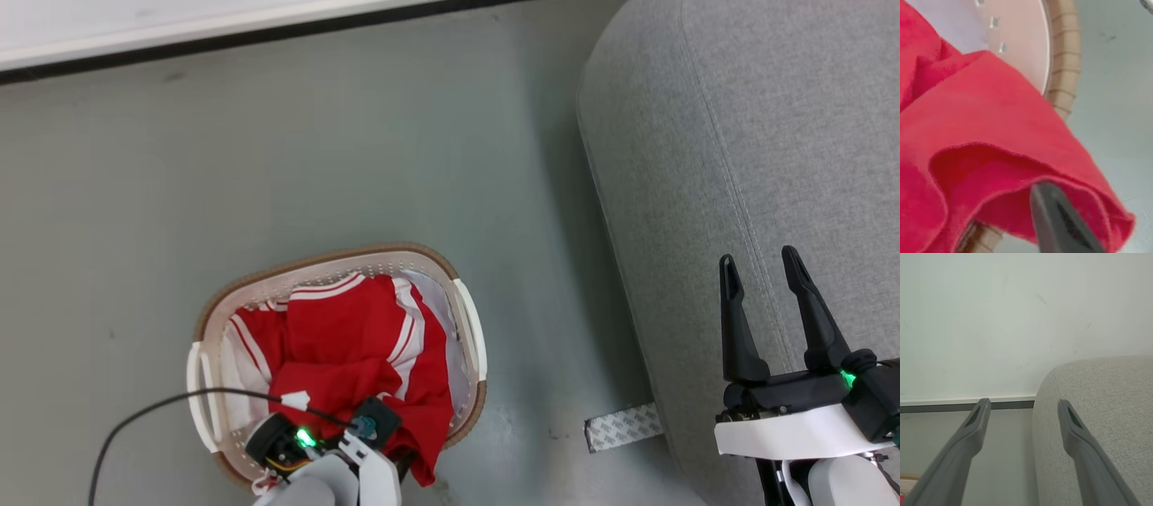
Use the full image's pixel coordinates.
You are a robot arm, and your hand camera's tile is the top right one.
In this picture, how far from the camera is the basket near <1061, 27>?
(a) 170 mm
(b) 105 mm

(a) 170 mm

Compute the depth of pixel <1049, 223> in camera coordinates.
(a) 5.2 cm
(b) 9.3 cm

(b) 9.3 cm

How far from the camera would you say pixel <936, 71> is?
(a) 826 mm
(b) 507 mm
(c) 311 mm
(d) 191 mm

(d) 191 mm

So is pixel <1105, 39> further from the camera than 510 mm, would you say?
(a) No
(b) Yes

(a) No

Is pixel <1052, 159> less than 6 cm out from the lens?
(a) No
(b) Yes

(a) No

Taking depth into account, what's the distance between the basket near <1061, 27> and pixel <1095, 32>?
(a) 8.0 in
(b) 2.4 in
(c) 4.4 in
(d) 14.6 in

(a) 8.0 in

